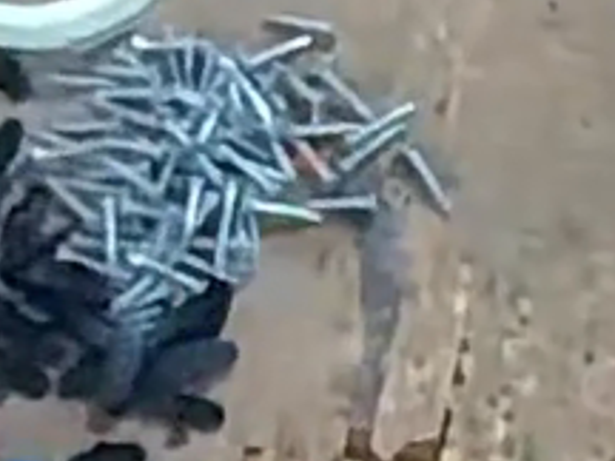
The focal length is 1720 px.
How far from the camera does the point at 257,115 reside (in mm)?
514

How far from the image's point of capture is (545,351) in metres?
0.49

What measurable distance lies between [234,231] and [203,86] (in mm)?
46

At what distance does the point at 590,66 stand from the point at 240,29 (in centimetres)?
10.8

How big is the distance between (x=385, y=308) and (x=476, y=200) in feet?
0.14

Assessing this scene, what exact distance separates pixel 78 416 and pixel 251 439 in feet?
0.17

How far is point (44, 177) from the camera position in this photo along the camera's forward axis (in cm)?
51.6

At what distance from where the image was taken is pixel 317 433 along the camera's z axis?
0.49 metres

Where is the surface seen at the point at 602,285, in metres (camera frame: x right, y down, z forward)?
(0.085, 0.016, 0.497)

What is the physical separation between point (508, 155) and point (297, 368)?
8.9 cm

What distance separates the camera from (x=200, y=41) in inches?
20.65

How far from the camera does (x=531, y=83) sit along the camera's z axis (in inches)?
20.41

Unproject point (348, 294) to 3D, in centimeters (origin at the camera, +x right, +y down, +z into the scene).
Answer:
(1.2, 1.8, 50.1)

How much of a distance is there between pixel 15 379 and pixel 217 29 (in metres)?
0.12

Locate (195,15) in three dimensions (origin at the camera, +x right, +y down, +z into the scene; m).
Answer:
(-0.035, -0.067, 0.532)

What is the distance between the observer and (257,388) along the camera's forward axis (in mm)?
495

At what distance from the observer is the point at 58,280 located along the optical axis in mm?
505

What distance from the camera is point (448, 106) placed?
51.7 cm
